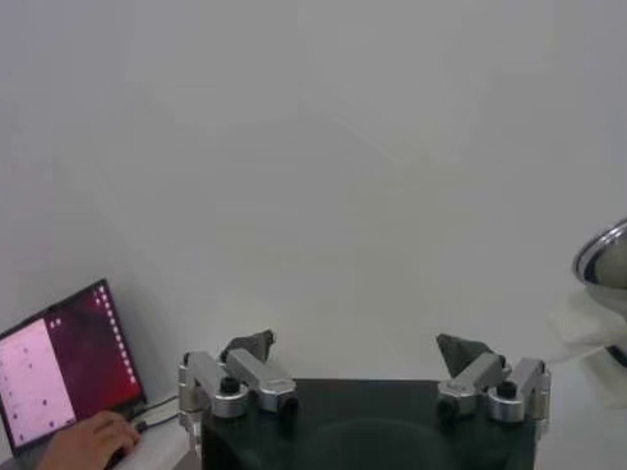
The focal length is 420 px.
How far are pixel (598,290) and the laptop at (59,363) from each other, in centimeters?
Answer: 91.8
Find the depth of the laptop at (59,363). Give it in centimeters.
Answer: 84.5
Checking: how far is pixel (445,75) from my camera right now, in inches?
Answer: 25.8
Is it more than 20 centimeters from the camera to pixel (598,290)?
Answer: yep
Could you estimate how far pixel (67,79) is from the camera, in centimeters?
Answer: 84.5
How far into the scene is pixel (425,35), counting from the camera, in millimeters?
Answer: 660
